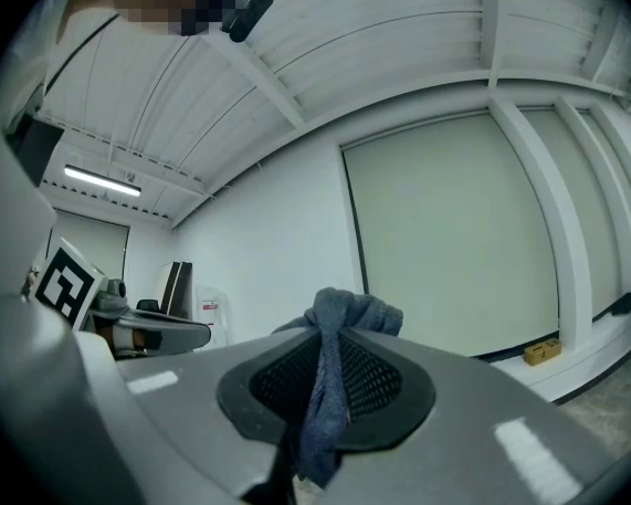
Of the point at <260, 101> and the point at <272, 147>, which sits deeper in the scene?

the point at <272, 147>

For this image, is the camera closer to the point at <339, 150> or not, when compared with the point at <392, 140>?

no

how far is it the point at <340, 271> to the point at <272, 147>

About 1.44 m apart.

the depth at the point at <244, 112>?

1.25 m.

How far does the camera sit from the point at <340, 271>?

It's 1.15 m away.

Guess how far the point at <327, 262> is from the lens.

That's 1.21 m.

